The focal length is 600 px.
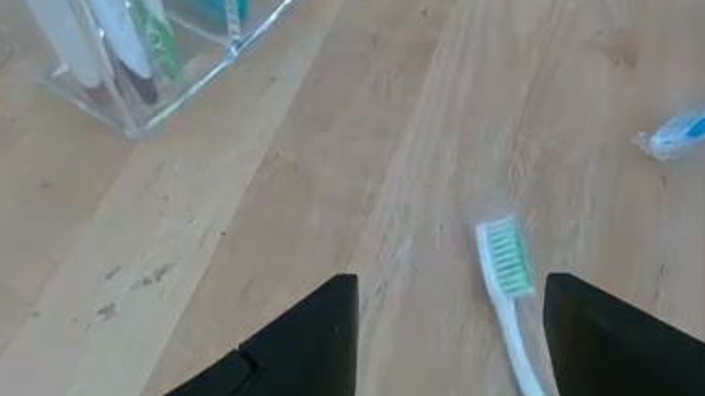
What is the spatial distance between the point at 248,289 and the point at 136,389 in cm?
4.7

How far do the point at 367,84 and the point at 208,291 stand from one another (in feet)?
0.356

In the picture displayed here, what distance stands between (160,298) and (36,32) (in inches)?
5.15

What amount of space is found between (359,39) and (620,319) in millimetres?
209

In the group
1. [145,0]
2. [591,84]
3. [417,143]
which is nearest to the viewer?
[145,0]

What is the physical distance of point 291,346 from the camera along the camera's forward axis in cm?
7.6

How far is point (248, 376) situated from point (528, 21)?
0.843 feet

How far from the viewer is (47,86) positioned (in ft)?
0.803

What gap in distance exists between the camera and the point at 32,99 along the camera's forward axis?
9.50 inches

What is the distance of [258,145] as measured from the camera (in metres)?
0.240

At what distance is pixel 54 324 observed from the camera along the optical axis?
204mm

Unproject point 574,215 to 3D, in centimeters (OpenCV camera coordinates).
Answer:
(9.0, 0.7, 23.6)

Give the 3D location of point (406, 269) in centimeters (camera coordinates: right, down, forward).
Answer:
(2.0, 2.6, 22.1)

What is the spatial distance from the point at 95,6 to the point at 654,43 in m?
0.247

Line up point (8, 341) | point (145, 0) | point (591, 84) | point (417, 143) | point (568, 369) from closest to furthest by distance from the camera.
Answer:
point (568, 369), point (8, 341), point (145, 0), point (417, 143), point (591, 84)

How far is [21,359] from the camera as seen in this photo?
0.649 ft

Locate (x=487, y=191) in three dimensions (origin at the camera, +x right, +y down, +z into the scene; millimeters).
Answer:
(55, -3, 238)

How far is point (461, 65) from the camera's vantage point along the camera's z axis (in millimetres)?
266

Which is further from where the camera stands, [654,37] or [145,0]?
[654,37]

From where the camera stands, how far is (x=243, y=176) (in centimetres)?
23.3

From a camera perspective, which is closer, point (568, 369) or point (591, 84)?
point (568, 369)

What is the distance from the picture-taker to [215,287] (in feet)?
0.699

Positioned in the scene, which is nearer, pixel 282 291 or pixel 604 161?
pixel 282 291
